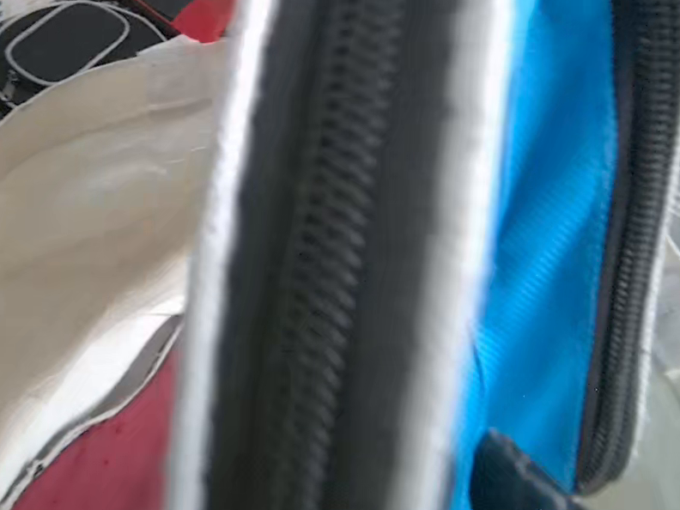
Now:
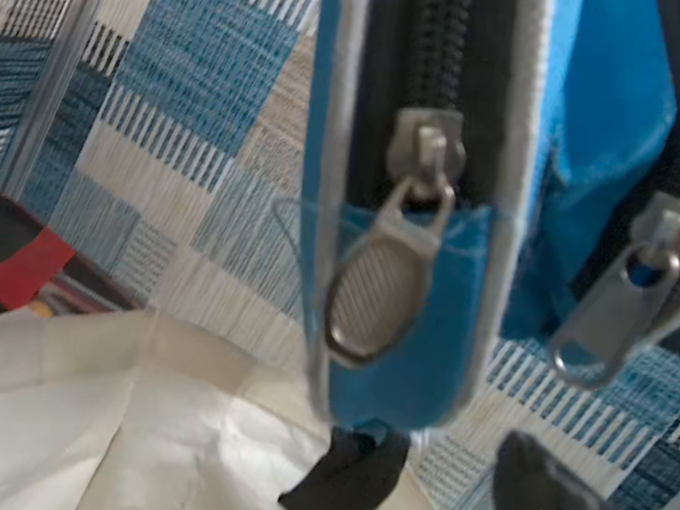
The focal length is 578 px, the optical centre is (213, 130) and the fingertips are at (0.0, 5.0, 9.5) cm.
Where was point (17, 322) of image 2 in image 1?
[177, 48]
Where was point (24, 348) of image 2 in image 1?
[188, 71]
